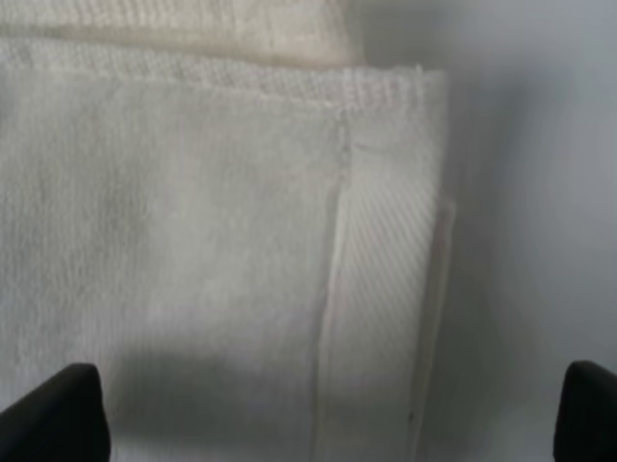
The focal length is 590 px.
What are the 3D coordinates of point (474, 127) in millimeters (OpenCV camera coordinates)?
(31, -20, 111)

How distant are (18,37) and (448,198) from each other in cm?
8.7

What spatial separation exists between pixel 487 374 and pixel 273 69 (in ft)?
0.25

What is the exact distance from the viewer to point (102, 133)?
0.11m

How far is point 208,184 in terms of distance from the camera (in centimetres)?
11.5

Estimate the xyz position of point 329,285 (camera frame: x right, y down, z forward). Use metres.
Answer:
(0.004, 0.010, 0.117)

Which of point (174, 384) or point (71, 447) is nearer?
point (71, 447)

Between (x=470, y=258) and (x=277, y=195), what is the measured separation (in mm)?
41

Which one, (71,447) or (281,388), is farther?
(281,388)

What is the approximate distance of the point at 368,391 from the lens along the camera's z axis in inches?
4.68

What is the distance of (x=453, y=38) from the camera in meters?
0.11

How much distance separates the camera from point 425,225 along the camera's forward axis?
0.11 meters

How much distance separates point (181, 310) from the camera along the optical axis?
12.0cm

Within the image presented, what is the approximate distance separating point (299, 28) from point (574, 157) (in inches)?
2.22

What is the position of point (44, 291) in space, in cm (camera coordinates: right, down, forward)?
(-5.5, 1.2, 12.3)

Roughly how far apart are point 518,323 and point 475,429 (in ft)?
0.09

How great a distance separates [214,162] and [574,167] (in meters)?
0.07

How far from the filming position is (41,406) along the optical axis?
9.2cm

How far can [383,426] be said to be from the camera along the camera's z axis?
122 millimetres

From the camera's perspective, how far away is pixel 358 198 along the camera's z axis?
0.11m
